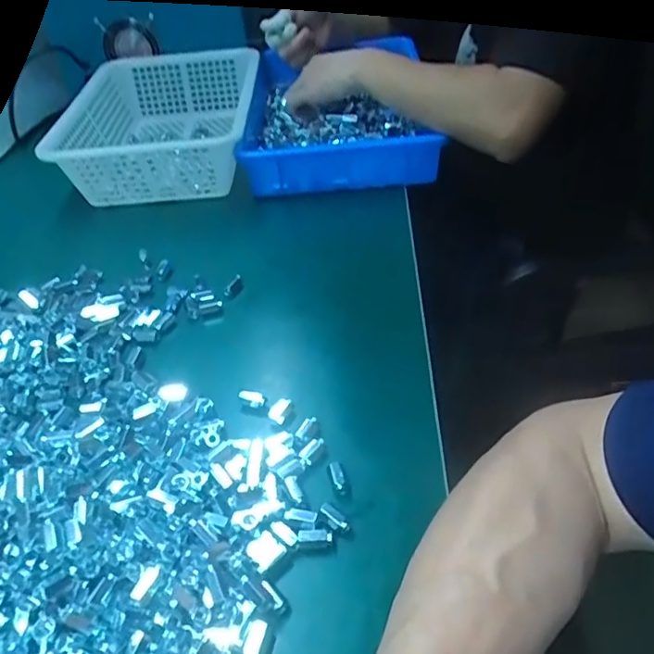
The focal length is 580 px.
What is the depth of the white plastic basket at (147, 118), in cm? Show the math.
Endpoints: (35, 147), (244, 128)
Real size ≈ 27.2 cm
Size in the image = sqrt((244 - 35)^2 + (147 - 128)^2) = 210 px
Depth = focal length * real size / size in the image = 580 * 27.2 / 210 = 75.1 cm
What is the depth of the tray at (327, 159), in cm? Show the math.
Endpoints: (240, 141), (445, 139)
Real size ≈ 26.2 cm
Size in the image = sqrt((445 - 240)^2 + (141 - 139)^2) = 205 px
Depth = focal length * real size / size in the image = 580 * 26.2 / 205 = 74.1 cm
